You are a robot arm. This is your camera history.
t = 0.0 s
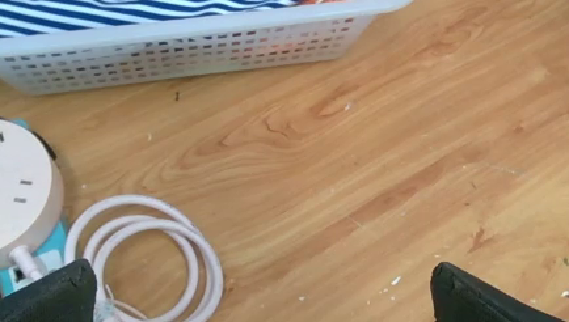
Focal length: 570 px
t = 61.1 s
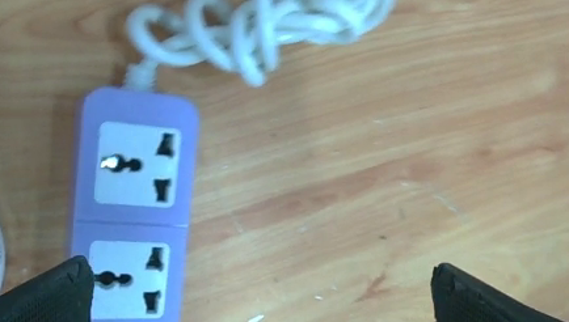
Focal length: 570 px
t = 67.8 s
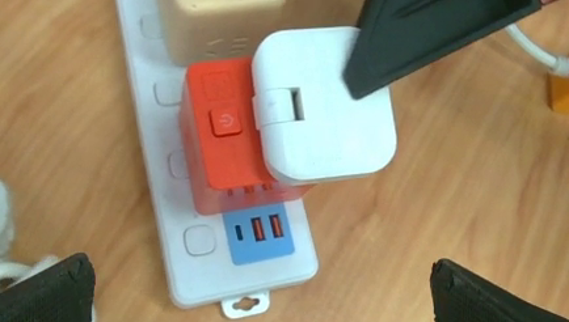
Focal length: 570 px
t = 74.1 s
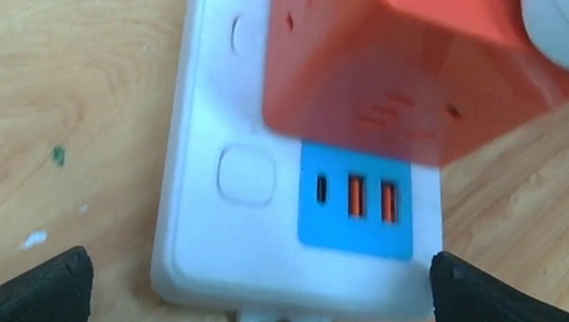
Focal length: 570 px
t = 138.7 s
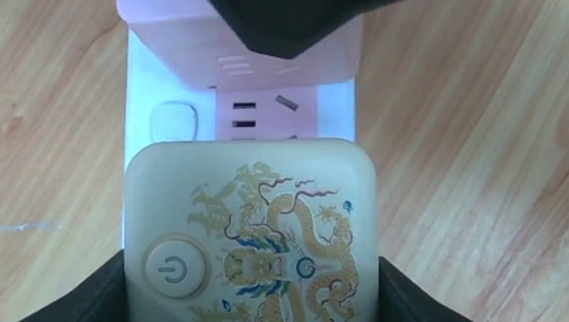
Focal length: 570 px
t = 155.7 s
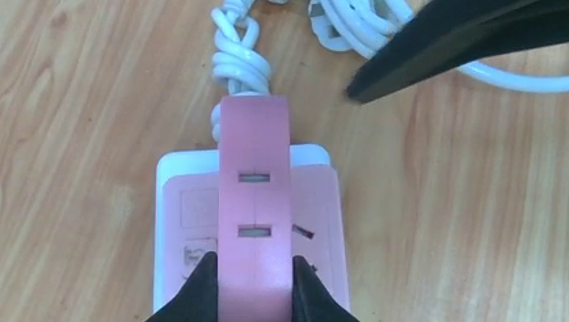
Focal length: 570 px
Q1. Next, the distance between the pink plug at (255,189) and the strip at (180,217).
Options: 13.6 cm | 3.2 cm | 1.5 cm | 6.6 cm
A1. 6.6 cm

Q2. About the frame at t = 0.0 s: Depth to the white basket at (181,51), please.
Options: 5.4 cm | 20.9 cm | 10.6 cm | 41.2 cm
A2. 41.2 cm

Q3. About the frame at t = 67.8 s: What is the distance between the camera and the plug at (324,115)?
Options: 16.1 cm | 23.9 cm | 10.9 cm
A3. 23.9 cm

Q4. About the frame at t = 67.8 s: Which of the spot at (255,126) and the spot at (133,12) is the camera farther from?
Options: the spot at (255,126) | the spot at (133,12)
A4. the spot at (133,12)

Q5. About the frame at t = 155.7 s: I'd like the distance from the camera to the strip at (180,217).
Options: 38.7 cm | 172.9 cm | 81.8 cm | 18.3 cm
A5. 18.3 cm

